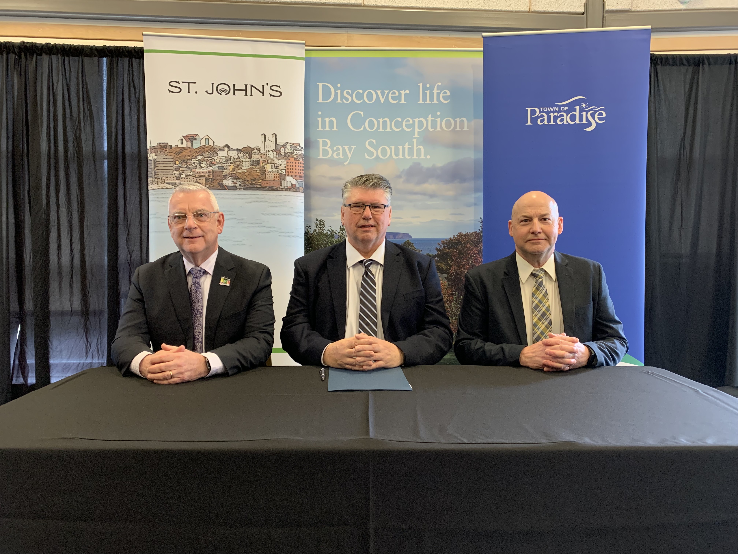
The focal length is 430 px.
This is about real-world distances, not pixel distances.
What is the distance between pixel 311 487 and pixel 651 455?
0.72 metres

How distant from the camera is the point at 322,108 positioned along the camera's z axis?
321 centimetres

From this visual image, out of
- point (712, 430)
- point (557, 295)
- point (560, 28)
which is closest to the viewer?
point (712, 430)

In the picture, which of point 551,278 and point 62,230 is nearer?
point 551,278

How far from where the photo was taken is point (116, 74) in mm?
3160

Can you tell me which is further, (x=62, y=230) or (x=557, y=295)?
(x=62, y=230)

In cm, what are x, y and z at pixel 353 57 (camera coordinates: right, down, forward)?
(-12, -164, 320)

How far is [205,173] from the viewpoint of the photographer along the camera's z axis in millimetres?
2988

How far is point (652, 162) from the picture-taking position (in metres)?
3.26

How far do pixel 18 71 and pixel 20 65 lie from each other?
0.16 ft

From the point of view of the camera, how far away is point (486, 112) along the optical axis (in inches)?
110

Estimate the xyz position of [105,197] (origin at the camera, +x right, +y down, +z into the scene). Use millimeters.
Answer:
(-1973, -598, 3205)

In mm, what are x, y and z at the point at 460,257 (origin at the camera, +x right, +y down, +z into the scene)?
(733, -160, 3445)

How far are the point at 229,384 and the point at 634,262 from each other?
8.52 feet

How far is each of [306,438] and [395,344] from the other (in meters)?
0.74

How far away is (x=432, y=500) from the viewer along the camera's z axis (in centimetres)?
90

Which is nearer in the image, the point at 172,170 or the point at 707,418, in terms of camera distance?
the point at 707,418

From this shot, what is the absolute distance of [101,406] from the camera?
1139mm

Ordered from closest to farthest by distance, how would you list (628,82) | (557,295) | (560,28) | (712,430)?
(712,430) < (557,295) < (628,82) < (560,28)

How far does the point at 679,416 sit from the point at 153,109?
128 inches

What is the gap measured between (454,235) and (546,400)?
93.1 inches

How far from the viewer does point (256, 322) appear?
183cm

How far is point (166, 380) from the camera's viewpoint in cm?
136
